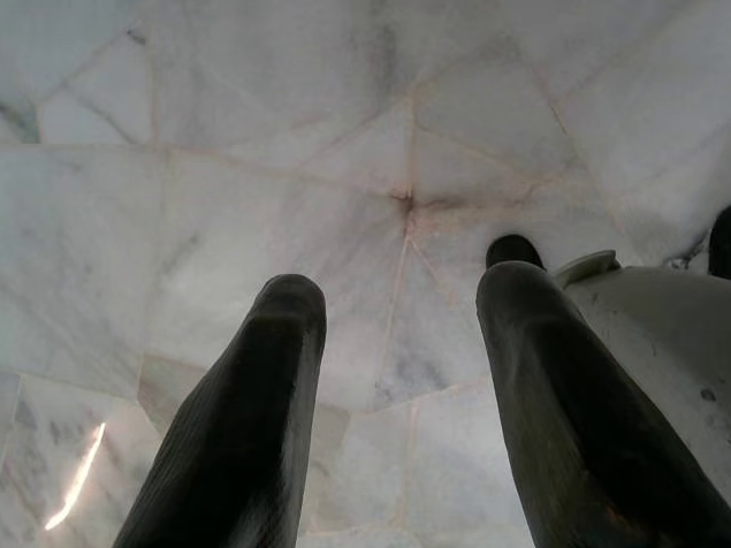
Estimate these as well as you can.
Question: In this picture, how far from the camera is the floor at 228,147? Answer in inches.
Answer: Maybe 26.1 in.

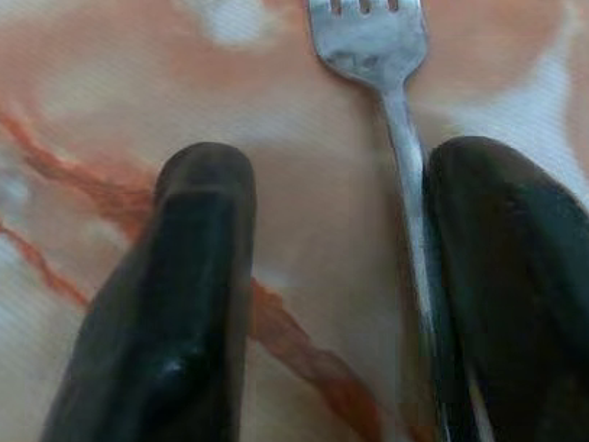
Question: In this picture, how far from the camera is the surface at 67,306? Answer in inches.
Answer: Maybe 3.9 in.

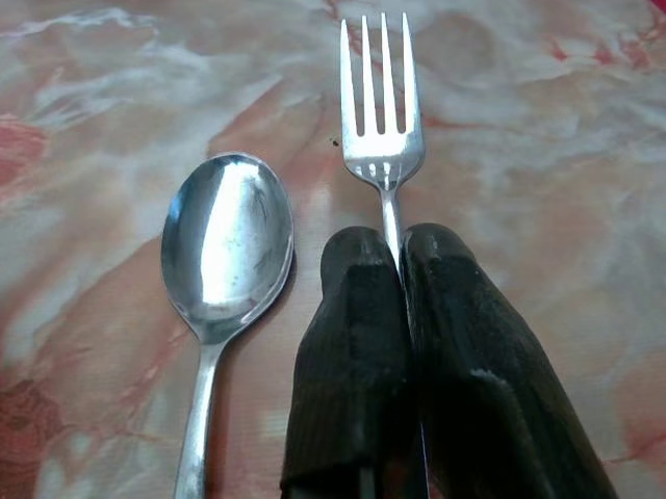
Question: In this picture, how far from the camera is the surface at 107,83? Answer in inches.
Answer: Maybe 7.5 in.

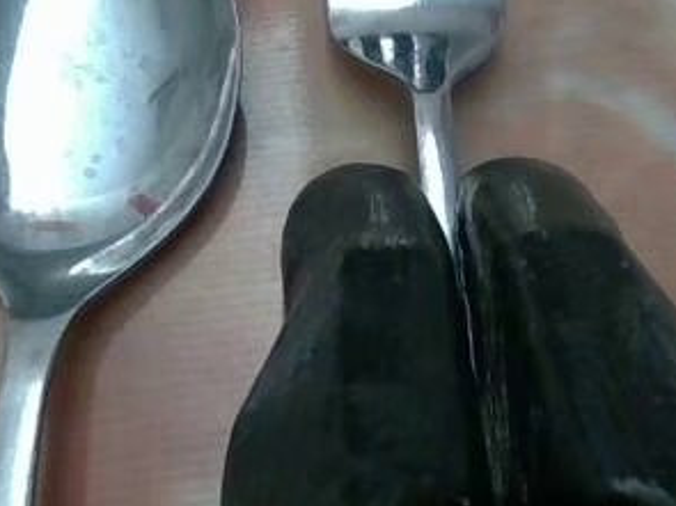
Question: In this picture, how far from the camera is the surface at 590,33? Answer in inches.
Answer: Maybe 5.0 in.

